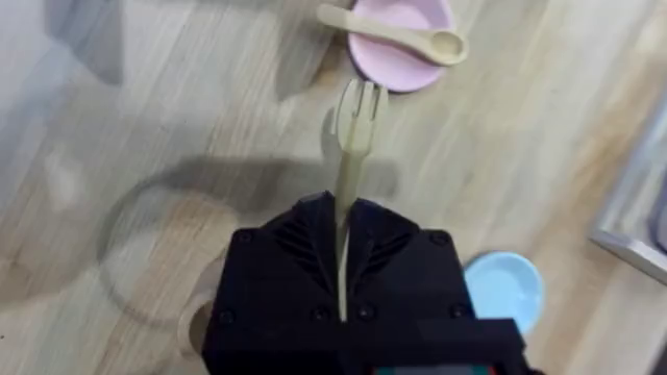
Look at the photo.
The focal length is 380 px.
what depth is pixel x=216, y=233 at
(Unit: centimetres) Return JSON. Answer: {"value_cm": 27.3}
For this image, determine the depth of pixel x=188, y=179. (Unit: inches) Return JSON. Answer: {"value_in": 10.4}
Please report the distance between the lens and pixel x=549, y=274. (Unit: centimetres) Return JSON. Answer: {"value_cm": 32.9}
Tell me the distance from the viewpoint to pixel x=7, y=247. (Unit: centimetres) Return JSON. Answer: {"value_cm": 24.9}
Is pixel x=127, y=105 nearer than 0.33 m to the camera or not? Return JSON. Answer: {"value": true}
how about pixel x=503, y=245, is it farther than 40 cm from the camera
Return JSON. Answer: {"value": false}
